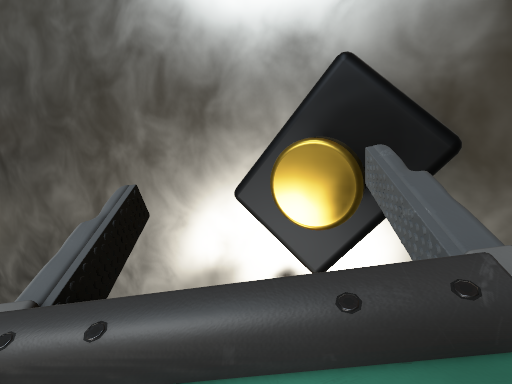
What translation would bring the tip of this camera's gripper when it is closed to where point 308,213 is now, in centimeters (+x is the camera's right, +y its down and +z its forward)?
(3.4, 1.7, 3.1)

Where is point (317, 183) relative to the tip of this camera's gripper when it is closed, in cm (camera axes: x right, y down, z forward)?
(3.8, -0.1, 2.5)

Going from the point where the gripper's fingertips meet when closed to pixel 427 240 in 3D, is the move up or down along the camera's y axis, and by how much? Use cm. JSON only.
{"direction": "down", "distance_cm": 1.8}

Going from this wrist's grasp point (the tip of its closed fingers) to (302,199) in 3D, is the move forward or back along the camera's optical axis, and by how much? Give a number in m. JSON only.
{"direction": "forward", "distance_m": 0.031}

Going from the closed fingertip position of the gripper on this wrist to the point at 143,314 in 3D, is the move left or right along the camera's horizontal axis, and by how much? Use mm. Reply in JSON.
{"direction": "left", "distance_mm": 21}

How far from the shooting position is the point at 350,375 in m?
0.046

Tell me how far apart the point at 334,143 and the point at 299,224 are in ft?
0.173

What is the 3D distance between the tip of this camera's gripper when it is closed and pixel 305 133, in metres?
0.086

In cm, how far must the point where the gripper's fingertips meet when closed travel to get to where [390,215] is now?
6.6

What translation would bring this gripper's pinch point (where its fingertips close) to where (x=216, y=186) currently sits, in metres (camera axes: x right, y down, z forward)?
(-0.038, -0.002, 0.167)

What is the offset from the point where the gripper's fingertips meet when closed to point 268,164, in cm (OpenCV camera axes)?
(1.2, -1.7, 8.4)

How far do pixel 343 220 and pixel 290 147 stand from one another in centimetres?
5.2

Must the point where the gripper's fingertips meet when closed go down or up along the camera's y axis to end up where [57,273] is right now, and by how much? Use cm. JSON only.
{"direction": "down", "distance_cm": 3.1}

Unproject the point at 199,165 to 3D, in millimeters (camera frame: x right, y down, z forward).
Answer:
(-59, -28, 323)

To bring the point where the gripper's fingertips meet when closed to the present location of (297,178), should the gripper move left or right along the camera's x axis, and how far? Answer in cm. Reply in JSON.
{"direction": "right", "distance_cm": 2.7}

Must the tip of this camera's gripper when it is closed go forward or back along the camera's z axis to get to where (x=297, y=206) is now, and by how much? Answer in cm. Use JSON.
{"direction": "forward", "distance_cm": 3.3}

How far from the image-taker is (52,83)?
39.0cm

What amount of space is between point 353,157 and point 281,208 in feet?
0.172

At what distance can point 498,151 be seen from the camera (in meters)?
0.217

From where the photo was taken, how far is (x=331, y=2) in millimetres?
241
